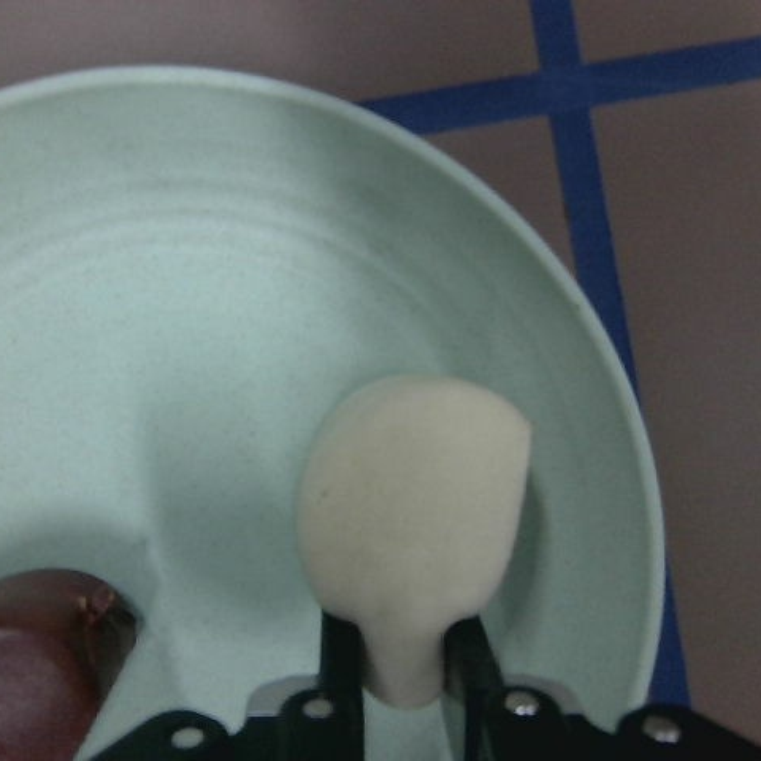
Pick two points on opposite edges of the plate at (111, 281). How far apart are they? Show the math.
Physical size ≈ 13.5 cm
Edges: (245, 75), (245, 698)
Size in the image = 698 - 75 = 623 px
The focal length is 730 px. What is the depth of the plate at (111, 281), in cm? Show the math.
Distance = focal length · physical size / size in the image = 730 · 13.5 / 623 = 15.8 cm
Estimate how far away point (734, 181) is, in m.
0.172
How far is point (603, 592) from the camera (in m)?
0.156
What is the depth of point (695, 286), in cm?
17.3
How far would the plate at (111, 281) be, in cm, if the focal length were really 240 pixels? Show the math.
Distance = focal length · physical size / size in the image = 240 · 13.5 / 623 = 5.2 cm
